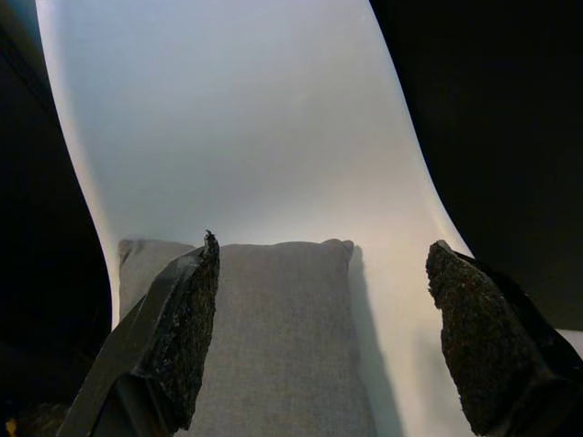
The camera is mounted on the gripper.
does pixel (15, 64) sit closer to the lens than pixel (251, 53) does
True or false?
false
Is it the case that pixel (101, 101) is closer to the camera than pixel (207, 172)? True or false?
true
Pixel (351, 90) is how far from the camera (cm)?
38.2 centimetres
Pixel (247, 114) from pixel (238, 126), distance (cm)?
1.6 centimetres
